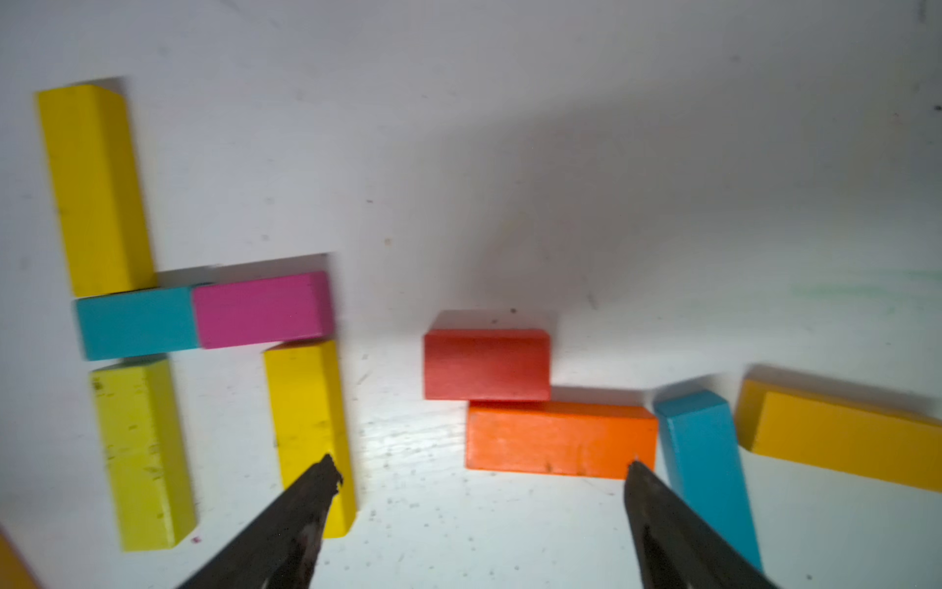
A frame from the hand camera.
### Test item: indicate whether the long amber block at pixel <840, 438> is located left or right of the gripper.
Horizontally, the long amber block at pixel <840, 438> is offset from the gripper to the right.

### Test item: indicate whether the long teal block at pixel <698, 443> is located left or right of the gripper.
Horizontally, the long teal block at pixel <698, 443> is offset from the gripper to the right.

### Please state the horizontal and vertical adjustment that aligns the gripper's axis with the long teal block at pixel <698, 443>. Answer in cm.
The sideways and vertical offset from the gripper's axis to the long teal block at pixel <698, 443> is 10.7 cm right and 4.1 cm down.

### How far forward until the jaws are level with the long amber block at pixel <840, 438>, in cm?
Along where the gripper points, the separation between its tips and the long amber block at pixel <840, 438> is 4.6 cm.

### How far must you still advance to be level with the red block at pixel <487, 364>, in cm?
Looking down the gripper's axis, the fingertips are behind the red block at pixel <487, 364> by 6.2 cm.

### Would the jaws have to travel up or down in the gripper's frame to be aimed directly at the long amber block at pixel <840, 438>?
In gripper coordinates, pointing straight at the long amber block at pixel <840, 438> requires the gripper to move down.

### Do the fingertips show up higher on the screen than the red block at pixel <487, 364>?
No.

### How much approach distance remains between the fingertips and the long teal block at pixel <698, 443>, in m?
To be level with the long teal block at pixel <698, 443>, the gripper must still advance 0.048 m.

